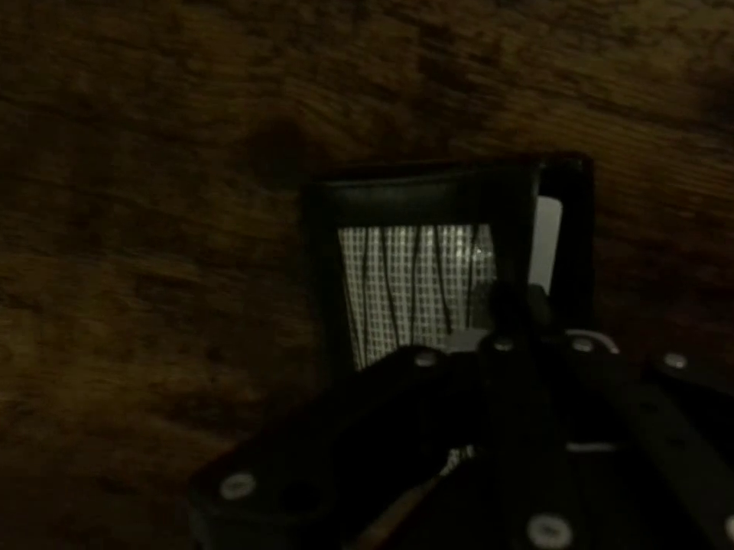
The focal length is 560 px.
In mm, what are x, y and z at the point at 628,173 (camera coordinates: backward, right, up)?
(-190, 92, 36)

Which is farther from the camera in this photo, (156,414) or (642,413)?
(156,414)

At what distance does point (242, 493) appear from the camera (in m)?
0.085

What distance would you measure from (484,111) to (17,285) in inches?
7.64

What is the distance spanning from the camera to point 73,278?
23.1 centimetres

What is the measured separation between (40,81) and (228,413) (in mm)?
143

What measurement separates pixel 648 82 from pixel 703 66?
1.7 cm

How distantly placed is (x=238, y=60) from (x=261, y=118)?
2.0 centimetres

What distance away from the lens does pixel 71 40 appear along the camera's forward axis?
20.0 centimetres

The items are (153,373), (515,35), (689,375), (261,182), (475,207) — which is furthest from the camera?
(153,373)

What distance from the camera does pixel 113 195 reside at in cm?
21.7

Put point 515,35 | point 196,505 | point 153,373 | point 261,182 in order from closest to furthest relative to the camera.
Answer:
point 196,505 < point 515,35 < point 261,182 < point 153,373

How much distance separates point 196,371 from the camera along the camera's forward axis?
23.9cm

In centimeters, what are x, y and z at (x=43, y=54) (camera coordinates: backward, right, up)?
(-20.3, -11.1, 7.6)

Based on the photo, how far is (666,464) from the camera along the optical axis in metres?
0.079

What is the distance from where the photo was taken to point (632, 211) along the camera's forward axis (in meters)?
0.195

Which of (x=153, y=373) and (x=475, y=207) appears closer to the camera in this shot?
(x=475, y=207)

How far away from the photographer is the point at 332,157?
202 millimetres

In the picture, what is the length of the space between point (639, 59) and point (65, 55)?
0.194 metres

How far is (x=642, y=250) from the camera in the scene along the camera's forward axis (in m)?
0.199

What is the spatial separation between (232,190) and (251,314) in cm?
5.0

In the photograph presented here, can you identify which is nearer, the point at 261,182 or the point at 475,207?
the point at 475,207

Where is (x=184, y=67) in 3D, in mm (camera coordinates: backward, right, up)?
(-198, -62, 71)
